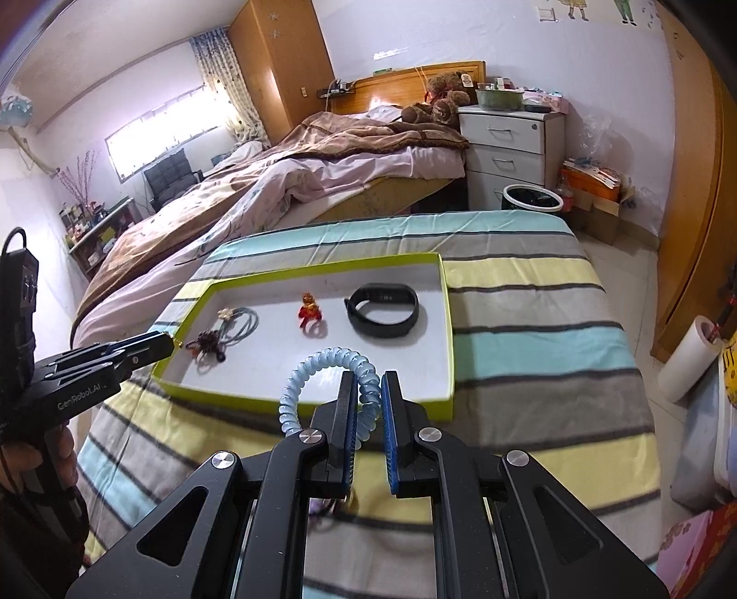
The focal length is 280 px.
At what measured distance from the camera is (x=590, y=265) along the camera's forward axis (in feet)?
0.790

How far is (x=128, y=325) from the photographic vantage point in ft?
1.833

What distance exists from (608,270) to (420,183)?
35.02 inches

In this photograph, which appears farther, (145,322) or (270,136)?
(270,136)

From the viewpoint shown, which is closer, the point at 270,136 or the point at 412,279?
the point at 412,279

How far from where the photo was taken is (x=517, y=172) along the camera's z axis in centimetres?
96.1

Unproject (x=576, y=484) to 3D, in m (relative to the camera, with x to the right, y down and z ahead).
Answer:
(0.130, 0.108, 0.113)

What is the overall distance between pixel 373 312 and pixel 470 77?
152.8 centimetres

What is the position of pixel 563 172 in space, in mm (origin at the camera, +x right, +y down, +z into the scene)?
(887, -618, 937)

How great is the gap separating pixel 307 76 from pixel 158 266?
7.136 ft

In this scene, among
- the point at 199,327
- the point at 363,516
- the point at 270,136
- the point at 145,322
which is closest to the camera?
the point at 363,516

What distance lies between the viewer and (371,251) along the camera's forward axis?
34.3 centimetres

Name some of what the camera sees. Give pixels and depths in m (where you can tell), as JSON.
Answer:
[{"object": "light-blue coil bracelet", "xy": [323, 369]}, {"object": "table", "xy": [530, 323], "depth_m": 0.212}, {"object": "black wristband", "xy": [385, 311], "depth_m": 0.261}]

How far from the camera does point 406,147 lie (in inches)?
39.20

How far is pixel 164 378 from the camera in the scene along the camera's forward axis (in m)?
0.235

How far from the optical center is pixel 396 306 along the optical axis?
0.857 ft

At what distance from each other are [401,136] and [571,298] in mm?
1077

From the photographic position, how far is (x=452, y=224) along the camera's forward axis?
1.132 feet
